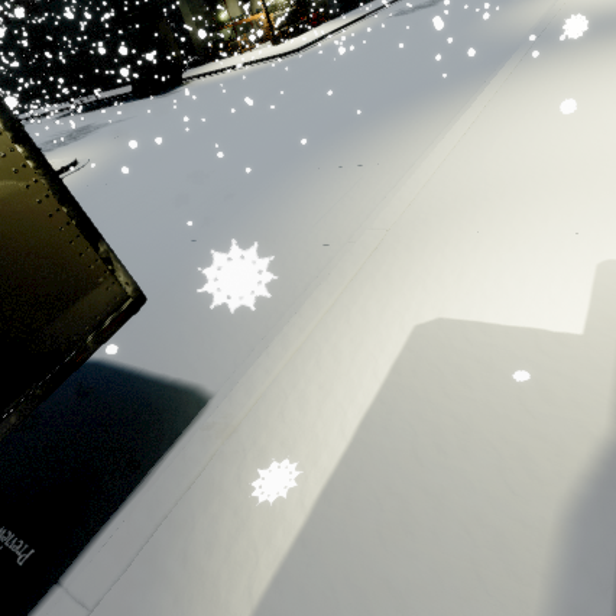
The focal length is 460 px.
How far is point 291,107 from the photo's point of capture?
15.9 meters

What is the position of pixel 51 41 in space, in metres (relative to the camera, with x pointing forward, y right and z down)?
(45.53, -24.65, -25.86)

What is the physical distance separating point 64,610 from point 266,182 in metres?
8.47

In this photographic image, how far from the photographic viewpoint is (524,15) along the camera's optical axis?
1703 cm

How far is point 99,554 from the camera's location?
3.66 metres

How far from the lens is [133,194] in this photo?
506 inches

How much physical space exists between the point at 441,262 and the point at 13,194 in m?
4.09

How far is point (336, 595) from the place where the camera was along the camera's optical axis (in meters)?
2.88

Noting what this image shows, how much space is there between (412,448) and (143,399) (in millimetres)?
3322

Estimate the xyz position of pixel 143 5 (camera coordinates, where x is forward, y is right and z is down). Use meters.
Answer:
(37.05, -13.01, -24.26)

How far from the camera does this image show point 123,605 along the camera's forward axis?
3298 millimetres

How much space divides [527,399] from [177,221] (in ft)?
27.2

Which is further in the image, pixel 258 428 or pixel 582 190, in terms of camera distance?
pixel 582 190

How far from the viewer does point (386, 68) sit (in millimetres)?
16479

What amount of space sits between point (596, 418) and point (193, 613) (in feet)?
9.86

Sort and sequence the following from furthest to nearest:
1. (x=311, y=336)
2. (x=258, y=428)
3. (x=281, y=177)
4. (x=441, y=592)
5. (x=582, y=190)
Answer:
(x=281, y=177)
(x=582, y=190)
(x=311, y=336)
(x=258, y=428)
(x=441, y=592)

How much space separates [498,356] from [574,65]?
29.6ft

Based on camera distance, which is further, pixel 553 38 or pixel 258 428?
pixel 553 38

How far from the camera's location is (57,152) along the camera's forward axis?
23.6m

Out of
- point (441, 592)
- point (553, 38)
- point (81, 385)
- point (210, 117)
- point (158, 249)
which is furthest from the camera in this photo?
point (210, 117)

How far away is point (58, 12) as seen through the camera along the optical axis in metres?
42.6

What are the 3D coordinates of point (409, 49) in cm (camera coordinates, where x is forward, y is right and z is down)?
(1814, 416, -1047)

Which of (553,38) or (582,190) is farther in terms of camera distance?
(553,38)
